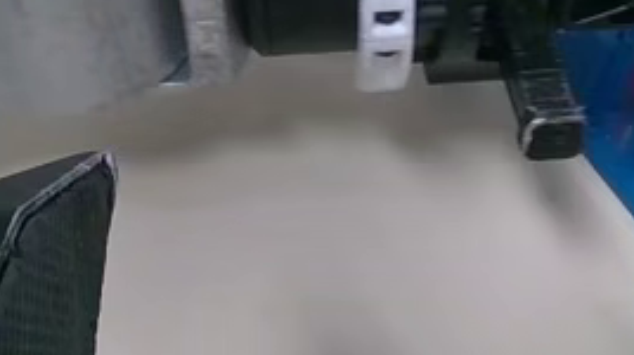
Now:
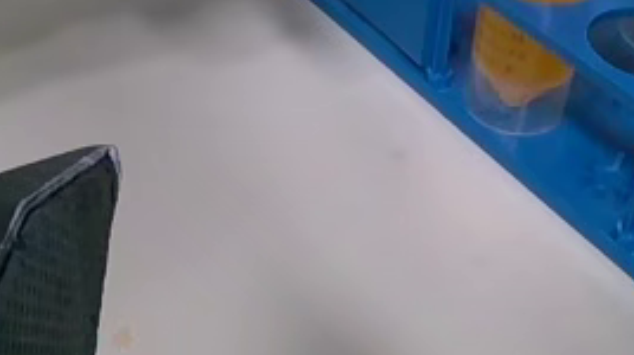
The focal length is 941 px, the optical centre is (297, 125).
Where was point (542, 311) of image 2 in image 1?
out of view
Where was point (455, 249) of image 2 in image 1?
[585, 297]
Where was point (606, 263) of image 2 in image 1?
out of view
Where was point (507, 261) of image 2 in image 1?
[633, 319]
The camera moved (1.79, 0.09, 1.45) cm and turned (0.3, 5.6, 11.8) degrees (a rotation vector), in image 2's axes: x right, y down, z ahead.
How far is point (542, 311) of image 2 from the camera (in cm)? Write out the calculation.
In image 1: out of view, so can't triangulate
Estimated depth ≈ 20.6 cm
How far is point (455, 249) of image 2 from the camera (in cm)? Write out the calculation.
In image 1: (585, 297)
Lens distortion: small
With the camera's turn undone = (585, 297) rotated by (-0.3, -5.6, -11.8) degrees = (516, 246)
Parallax in x = 516 - 455 = 61 px
Pixels from centre = 516 - 297 = 219 px
Depth = (focal length * move right - pixels from centre * move ahead) / parallax = (941 * 1.79 - 219 * 1.45) / 61 = (1684.39 - 317.55) / 61 = 1366.84 / 61 = 22.4 cm
